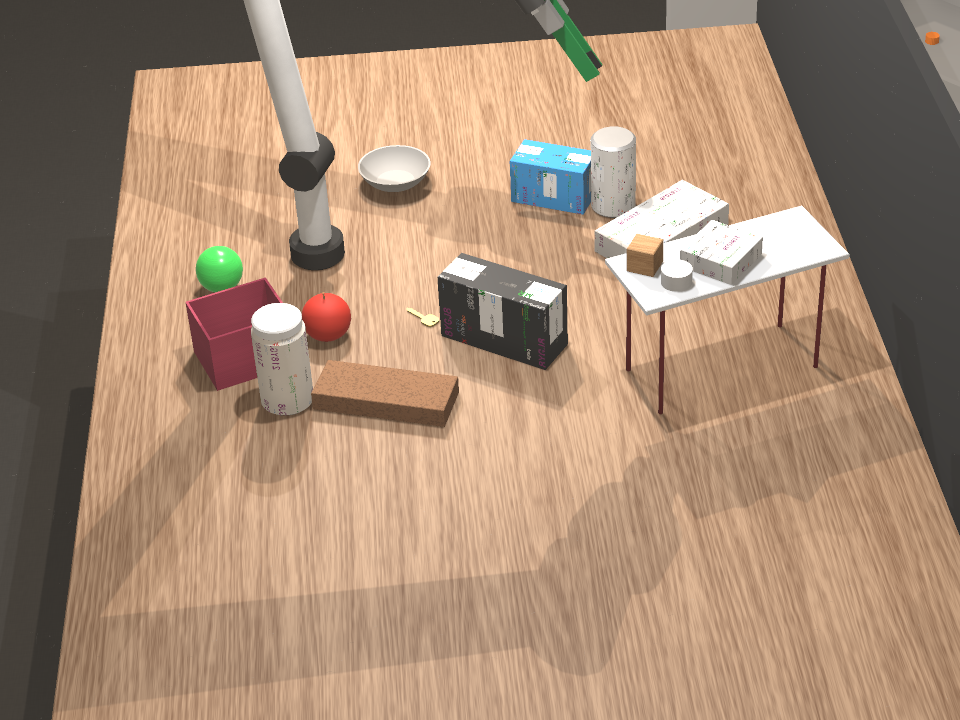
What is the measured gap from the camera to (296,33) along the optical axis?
457.5 cm

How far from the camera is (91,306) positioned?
3.749 m

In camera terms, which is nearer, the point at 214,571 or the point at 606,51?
the point at 214,571

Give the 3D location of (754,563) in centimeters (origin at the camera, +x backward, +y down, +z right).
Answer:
(-226.2, 24.0, 32.4)

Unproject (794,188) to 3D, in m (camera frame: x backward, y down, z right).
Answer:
(-2.878, -0.257, 0.472)

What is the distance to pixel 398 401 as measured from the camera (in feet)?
8.140

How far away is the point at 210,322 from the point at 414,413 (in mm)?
333

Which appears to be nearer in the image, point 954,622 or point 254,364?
point 954,622

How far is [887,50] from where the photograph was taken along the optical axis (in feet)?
7.984

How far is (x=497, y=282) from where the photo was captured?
2552mm

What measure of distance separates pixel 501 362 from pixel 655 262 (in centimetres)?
29.1

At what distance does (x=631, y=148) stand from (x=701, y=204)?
0.131 m

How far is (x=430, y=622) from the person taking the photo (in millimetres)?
2210

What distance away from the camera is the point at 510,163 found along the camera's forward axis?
2839 mm

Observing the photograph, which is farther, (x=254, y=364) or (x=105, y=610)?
(x=254, y=364)

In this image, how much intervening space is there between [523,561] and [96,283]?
1.774 meters

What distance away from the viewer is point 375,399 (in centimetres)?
248.6
